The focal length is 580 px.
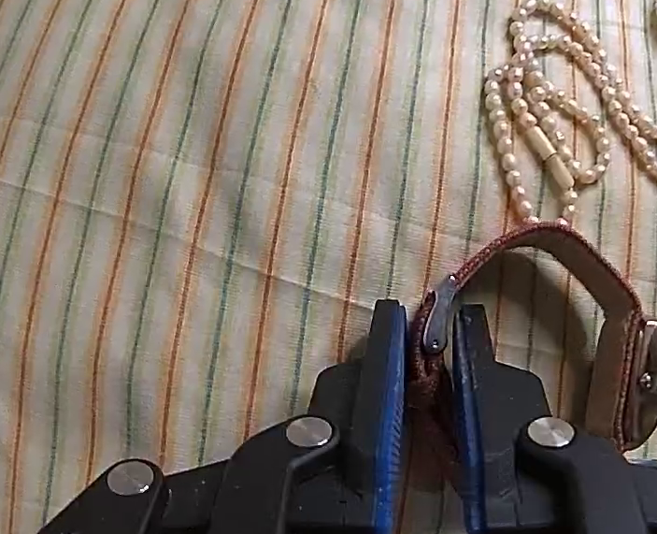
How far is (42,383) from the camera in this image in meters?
0.123

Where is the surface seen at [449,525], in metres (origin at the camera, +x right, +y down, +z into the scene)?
(0.026, 0.063, 0.127)

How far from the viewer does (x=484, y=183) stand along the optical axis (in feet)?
0.456

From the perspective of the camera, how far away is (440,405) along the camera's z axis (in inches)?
4.53

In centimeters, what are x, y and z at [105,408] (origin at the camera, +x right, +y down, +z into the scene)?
(-5.2, 3.4, 12.4)

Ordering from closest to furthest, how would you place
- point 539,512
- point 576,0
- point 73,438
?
point 539,512, point 73,438, point 576,0

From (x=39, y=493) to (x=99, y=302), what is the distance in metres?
0.050

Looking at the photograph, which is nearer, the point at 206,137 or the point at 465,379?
the point at 465,379

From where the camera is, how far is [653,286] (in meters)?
0.139

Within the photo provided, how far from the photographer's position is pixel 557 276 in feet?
0.449

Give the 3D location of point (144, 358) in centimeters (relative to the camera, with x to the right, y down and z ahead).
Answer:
(-4.2, 2.2, 12.6)

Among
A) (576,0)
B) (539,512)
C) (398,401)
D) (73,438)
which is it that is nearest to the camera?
(539,512)

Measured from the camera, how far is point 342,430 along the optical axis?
87 millimetres

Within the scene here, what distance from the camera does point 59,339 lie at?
12.5 centimetres

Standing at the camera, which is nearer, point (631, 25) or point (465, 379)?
point (465, 379)

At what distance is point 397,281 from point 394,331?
0.081 feet

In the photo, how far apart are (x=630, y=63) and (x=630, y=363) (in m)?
0.093

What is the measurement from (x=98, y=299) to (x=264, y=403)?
0.044 meters

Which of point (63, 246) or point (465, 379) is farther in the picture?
point (63, 246)

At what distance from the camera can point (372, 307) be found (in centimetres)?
13.2

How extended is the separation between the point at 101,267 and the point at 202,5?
2.84 inches

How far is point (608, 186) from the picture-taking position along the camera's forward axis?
0.142 meters

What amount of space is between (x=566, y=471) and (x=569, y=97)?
11.1 centimetres
